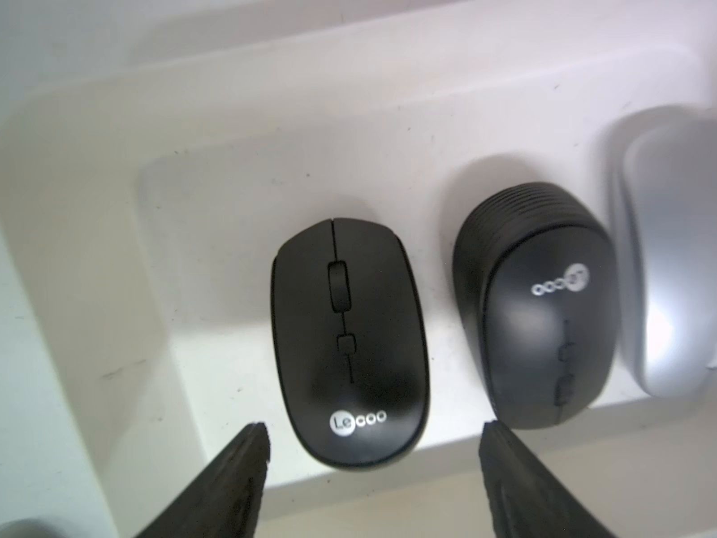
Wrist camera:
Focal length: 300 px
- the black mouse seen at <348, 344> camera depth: 0.113 meters
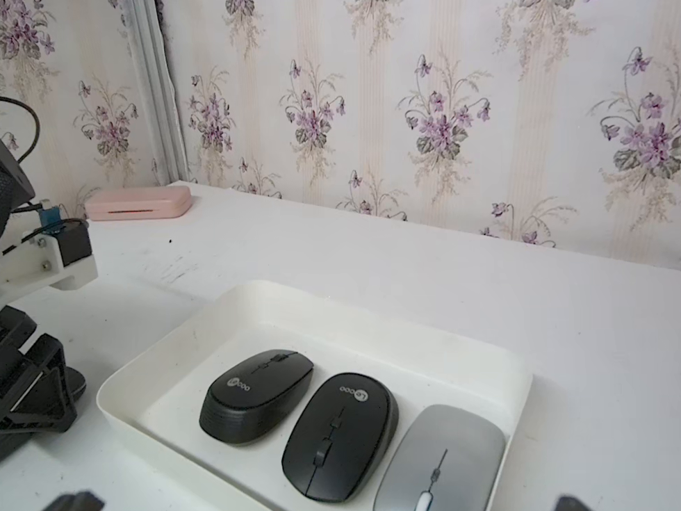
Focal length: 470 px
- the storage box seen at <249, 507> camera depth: 0.262 meters
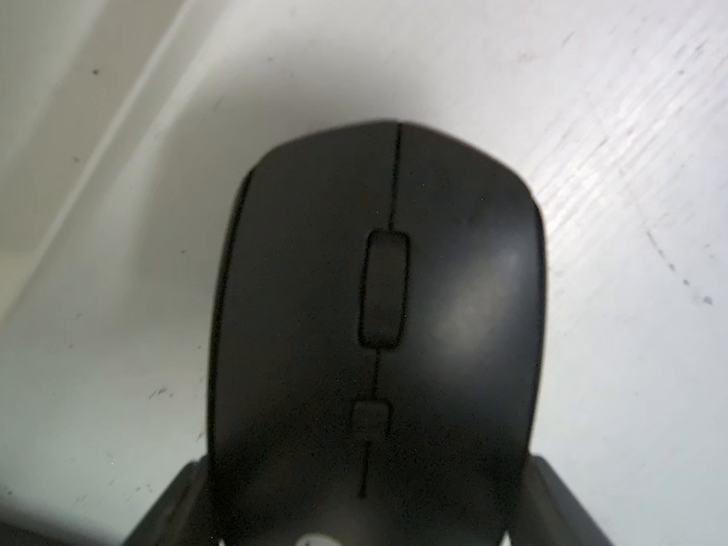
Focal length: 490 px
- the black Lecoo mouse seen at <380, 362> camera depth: 0.089 meters
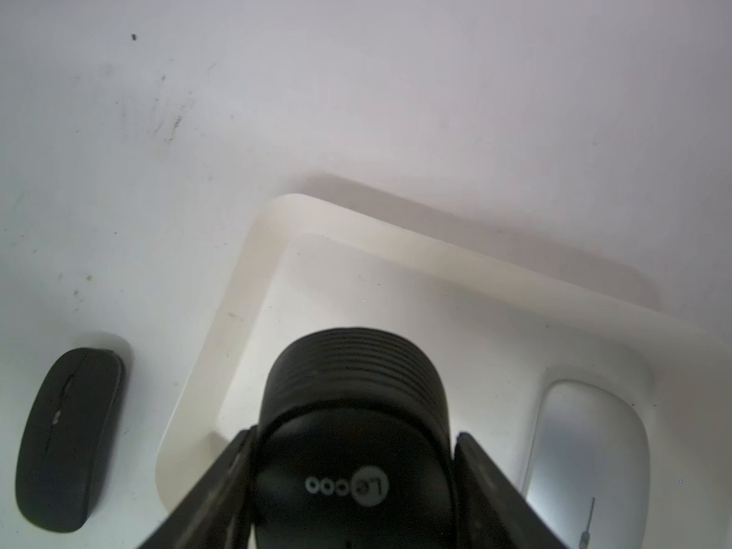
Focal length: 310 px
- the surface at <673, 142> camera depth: 0.229 meters
